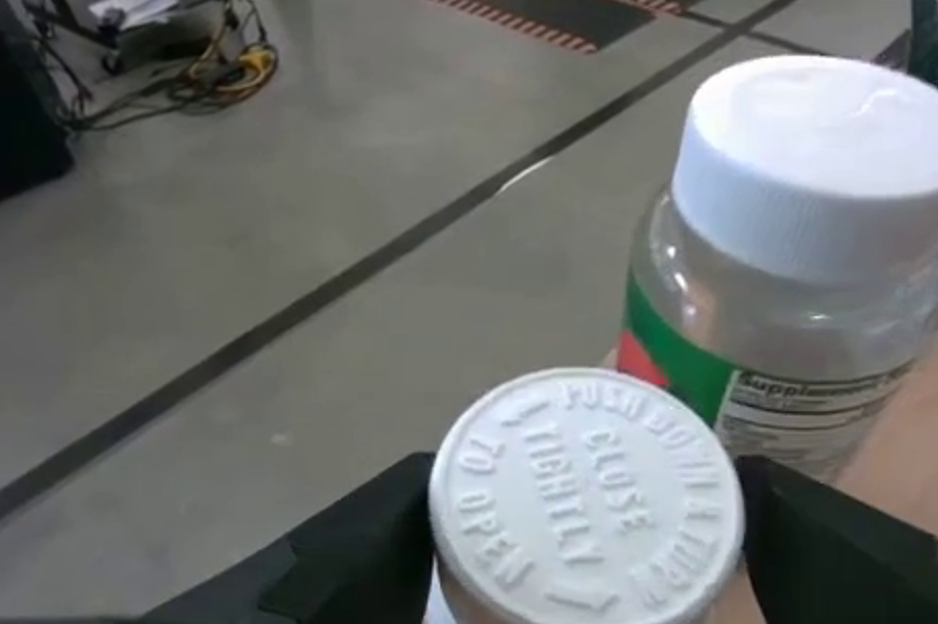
Operator: Taking the top-left corner as the origin, which would have the minimum y pixel coordinate, the green-labelled bottle at pixel (802, 257) or the cap at pixel (583, 606)?
Robot: the green-labelled bottle
Operator: If the white-capped bottle at pixel (583, 503) should be pushed away from the green-labelled bottle at pixel (802, 257), do the fingers go on its left or right side in the camera image?
Robot: right
Operator: Would a robot that believes the cap at pixel (583, 606) is further right than the green-labelled bottle at pixel (802, 257) in this view be mistaken?
Robot: yes
Operator: Starting a slow upward pan at the bottom of the picture, which would a viewer see before the other: the cap at pixel (583, 606) or the white-capped bottle at pixel (583, 503)?
Robot: the cap
